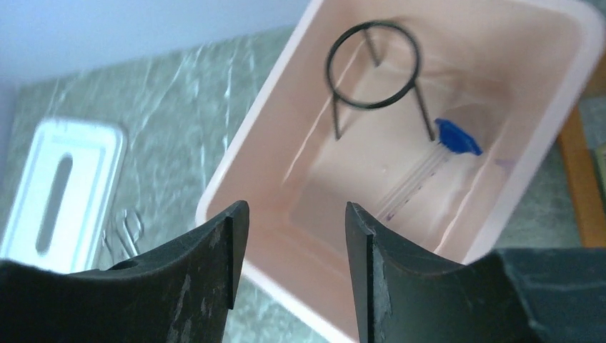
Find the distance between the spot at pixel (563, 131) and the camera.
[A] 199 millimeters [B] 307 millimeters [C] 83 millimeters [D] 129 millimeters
B
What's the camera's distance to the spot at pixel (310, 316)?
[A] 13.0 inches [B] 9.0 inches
B
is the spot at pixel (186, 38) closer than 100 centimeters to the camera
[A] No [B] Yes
B
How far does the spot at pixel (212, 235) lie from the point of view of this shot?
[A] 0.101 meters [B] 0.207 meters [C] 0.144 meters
A
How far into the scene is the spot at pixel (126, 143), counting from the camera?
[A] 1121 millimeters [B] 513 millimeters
B
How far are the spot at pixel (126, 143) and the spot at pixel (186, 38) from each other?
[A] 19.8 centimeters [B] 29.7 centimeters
A
